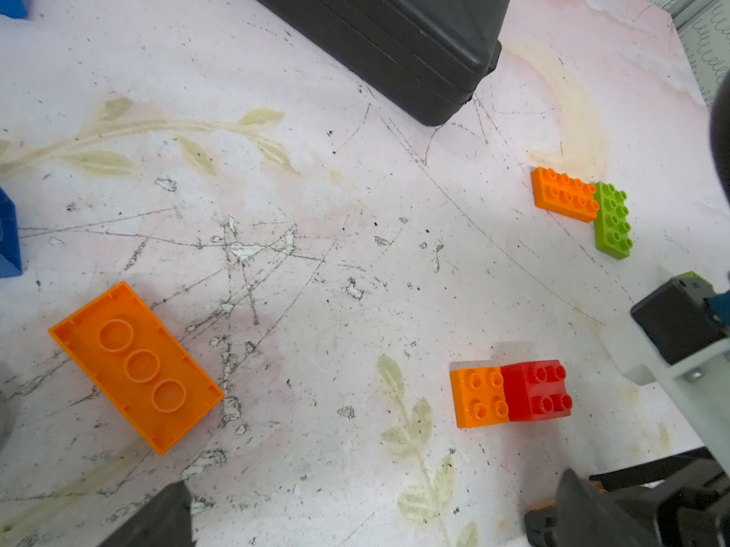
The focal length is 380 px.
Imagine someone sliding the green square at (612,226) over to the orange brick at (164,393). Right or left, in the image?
left
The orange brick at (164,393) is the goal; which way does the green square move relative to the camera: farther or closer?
closer
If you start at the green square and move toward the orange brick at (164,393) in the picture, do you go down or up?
down
